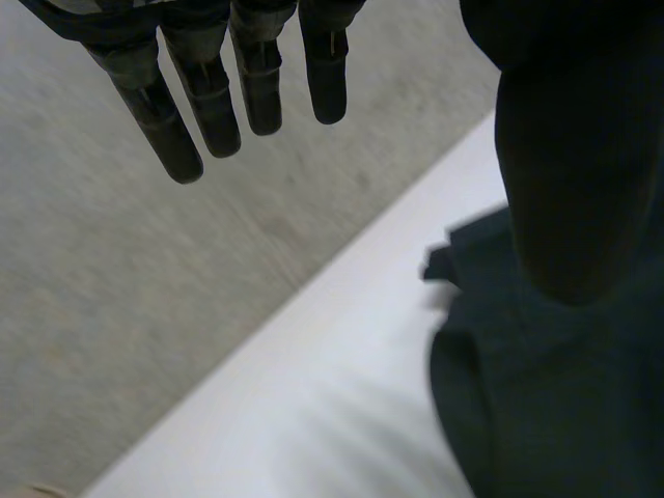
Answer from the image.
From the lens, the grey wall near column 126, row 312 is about 55 centimetres away.
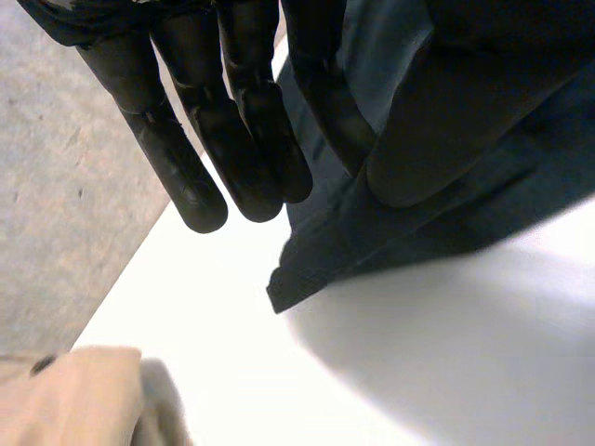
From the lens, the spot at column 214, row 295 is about 27 centimetres away.
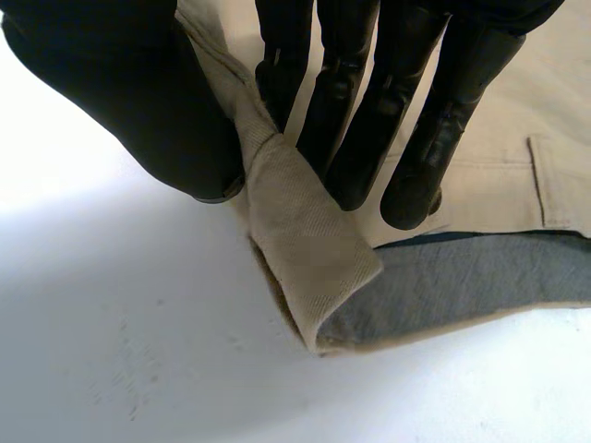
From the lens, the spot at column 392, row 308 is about 17 centimetres away.
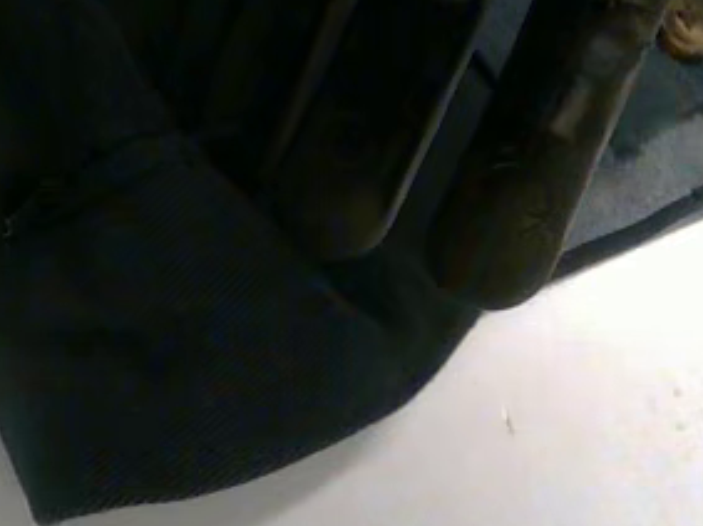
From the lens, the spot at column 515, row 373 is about 17 centimetres away.
